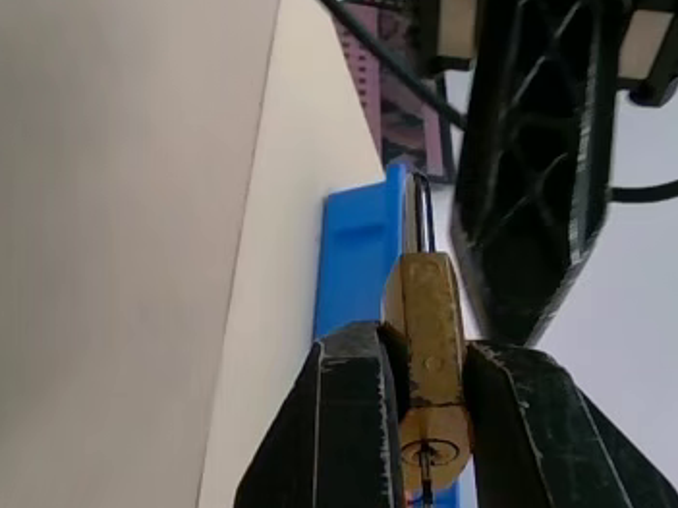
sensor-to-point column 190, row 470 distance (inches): 12.4
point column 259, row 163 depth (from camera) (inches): 17.6
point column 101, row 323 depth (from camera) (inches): 10.6
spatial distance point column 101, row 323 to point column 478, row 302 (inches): 7.0
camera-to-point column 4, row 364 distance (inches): 8.6
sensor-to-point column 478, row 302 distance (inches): 5.0
